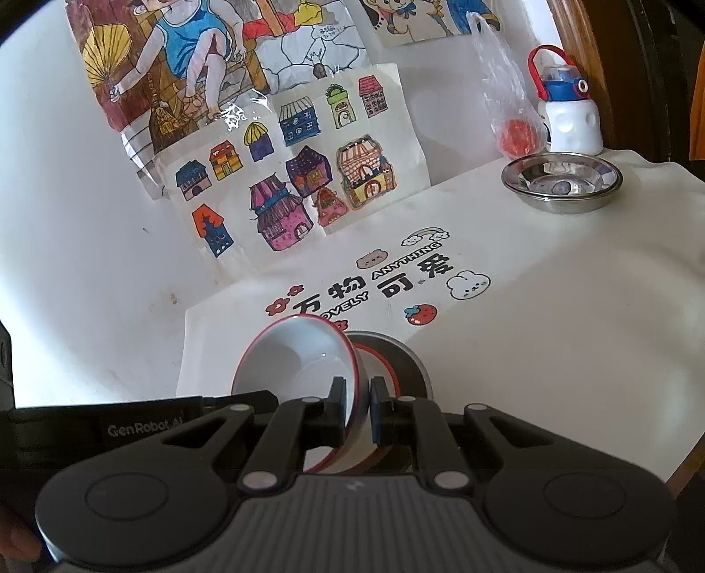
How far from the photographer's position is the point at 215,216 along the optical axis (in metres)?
0.431

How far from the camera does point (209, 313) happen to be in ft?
1.455

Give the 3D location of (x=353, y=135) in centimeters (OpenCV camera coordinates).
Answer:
(-0.5, -25.1, 43.5)

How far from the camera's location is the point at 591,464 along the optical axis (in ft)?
0.165

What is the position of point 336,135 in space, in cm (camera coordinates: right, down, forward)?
(-2.9, -24.8, 42.9)

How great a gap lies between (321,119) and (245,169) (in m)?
0.131

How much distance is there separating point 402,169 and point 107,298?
0.529m

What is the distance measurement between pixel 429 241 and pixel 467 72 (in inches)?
13.19

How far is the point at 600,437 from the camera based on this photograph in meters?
0.142

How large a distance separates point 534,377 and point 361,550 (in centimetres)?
19.8

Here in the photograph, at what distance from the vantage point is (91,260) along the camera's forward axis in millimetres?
389

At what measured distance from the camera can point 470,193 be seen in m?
0.434

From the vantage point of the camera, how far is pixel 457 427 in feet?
0.278

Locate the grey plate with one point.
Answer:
(410,357)

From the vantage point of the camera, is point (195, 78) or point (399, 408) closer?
point (399, 408)

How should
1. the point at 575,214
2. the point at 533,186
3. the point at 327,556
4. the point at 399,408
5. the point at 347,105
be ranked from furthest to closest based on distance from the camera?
the point at 347,105
the point at 533,186
the point at 575,214
the point at 399,408
the point at 327,556

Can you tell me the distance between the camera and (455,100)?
44.3cm

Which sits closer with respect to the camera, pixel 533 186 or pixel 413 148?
pixel 533 186
